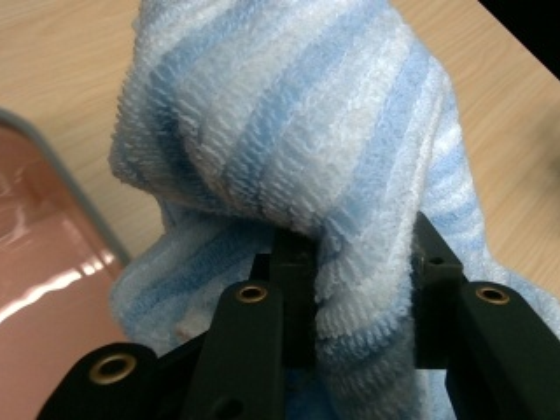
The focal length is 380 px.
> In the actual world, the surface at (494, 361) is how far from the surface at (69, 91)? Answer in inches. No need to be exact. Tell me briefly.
The distance separating the surface at (494, 361) and the surface at (69, 91) is roughly 13 inches.
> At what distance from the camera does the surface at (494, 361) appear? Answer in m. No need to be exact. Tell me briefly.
From the viewpoint of this photo, the surface at (494, 361) is 0.05 meters away.
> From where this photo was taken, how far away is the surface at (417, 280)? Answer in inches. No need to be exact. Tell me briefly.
The camera is separated from the surface at (417, 280) by 3 inches.
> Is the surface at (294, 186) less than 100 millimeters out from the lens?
yes
